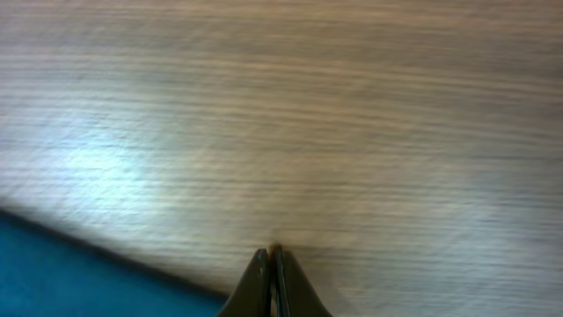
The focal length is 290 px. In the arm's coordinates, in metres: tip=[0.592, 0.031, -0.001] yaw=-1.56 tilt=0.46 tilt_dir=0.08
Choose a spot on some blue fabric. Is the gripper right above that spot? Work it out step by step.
Blue fabric: pixel (62, 281)
Going straight down, the gripper lands at: (278, 256)
Offset right in the picture ~ -0.079 m
Offset up in the picture ~ -0.010 m
Picture right, in the arm's axes = (cos(yaw), sin(yaw)) = (cos(-1.56), sin(-1.56)) = (0.011, -1.000)
Picture up, in the arm's axes = (-sin(yaw), cos(yaw)) = (1.000, 0.011)
Move = offset right * picture right + offset up * picture up = -0.079 * (0.011, -1.000) + (-0.010) * (1.000, 0.011) = (-0.011, 0.079) m
Goal = tip + move = (0.592, 0.031) + (-0.011, 0.079) = (0.581, 0.110) m
Distance to move = sqrt((-0.011)**2 + 0.079**2) = 0.080 m
Lined up (within 0.02 m)? 0.080 >= 0.02, so no
